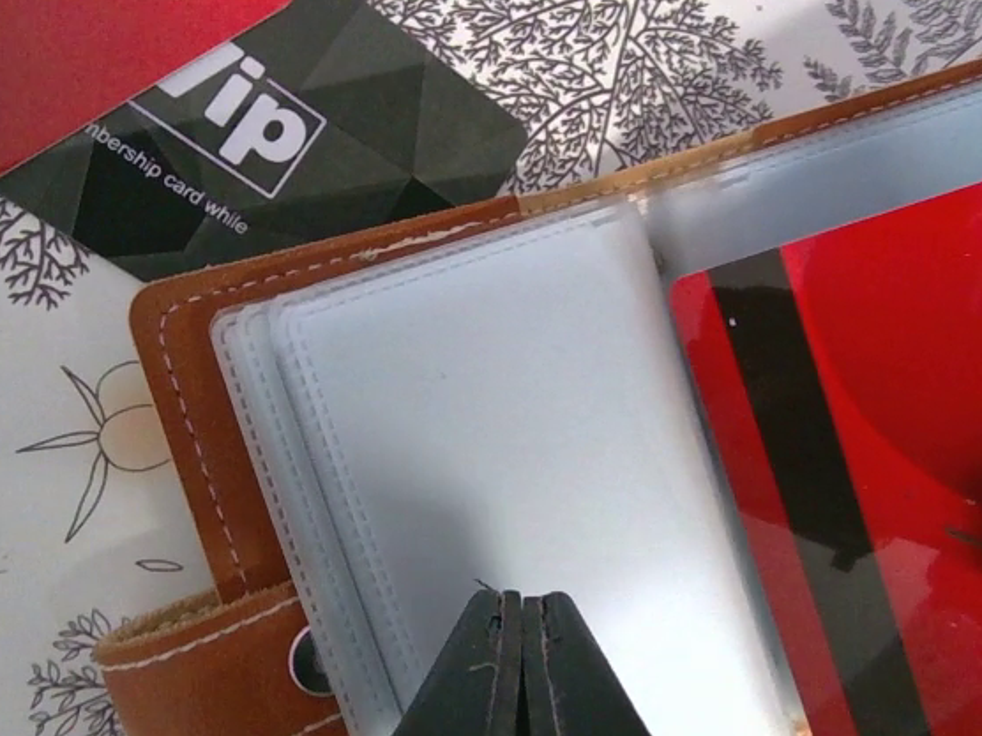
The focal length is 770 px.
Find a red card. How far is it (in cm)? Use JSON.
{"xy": [905, 345], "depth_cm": 10.5}
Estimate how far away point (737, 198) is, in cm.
12.1
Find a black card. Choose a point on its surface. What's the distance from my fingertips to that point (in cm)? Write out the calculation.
Where the fingertips would meet: pixel (524, 632), depth: about 9.5 cm
Black card: pixel (317, 136), depth: about 11.3 cm
Forward = object depth - fingertip depth = 11.3 - 9.5 = 1.8 cm
Right of the fingertips: about -3.1 cm
Down from the fingertips: about -6.7 cm
Straight-line distance = sqrt(forward^2 + right^2 + down^2) = sqrt(1.8^2 + (-3.1)^2 + (-6.7)^2) = 7.6 cm
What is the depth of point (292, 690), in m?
0.097
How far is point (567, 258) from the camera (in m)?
0.111
